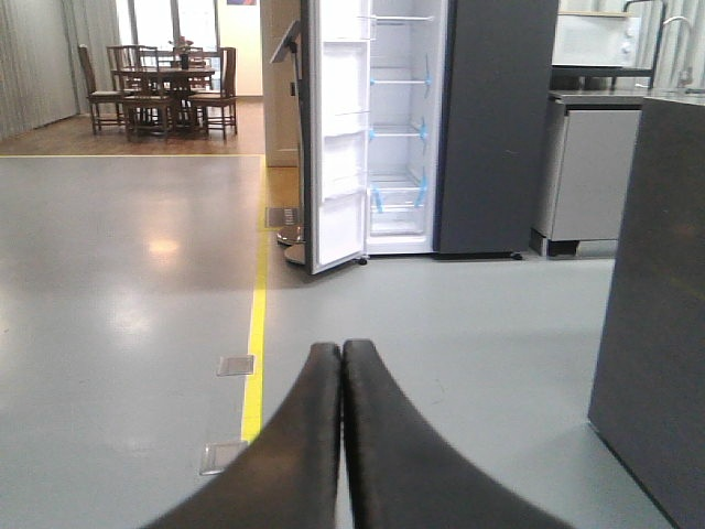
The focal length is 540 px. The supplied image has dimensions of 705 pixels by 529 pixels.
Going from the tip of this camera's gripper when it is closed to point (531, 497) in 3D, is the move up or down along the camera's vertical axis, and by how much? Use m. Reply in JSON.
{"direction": "down", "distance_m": 0.572}

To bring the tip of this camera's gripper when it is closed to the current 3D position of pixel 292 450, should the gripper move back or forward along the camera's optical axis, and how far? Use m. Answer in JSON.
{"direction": "back", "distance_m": 0.045}

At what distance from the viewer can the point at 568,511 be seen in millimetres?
1236

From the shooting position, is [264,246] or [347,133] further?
[264,246]

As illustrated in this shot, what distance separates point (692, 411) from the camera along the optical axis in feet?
3.766

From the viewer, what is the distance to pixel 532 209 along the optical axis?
8.796 feet

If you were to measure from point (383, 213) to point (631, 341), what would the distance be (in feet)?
4.943

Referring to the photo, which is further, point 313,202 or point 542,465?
point 313,202

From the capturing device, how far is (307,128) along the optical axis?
2.204 m

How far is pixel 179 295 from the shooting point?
231.2 cm

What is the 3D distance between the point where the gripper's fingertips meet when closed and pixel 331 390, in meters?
0.028

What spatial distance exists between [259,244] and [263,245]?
0.034 m

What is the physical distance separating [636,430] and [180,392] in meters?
1.249

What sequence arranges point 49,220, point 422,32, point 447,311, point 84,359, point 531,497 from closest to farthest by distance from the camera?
point 531,497, point 84,359, point 447,311, point 422,32, point 49,220

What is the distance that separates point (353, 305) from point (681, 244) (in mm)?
1282

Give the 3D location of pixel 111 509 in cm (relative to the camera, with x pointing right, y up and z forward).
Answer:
(-51.5, -61.0, 123.9)

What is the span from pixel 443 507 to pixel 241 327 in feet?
6.693

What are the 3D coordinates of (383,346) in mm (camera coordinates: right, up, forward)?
(155, -378, 1923)

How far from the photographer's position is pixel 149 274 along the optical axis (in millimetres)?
2525

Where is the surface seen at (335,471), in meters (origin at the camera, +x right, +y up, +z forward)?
(-0.001, -0.031, 0.073)

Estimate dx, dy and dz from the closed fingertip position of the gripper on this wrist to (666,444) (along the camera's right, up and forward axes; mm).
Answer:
(733, -430, 1109)

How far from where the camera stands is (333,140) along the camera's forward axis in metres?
2.279

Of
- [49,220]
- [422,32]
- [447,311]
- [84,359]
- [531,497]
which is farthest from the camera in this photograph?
[49,220]

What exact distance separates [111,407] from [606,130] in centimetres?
241.2

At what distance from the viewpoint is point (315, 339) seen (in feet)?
6.434

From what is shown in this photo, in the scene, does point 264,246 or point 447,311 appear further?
point 264,246

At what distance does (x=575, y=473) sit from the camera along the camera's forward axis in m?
1.349
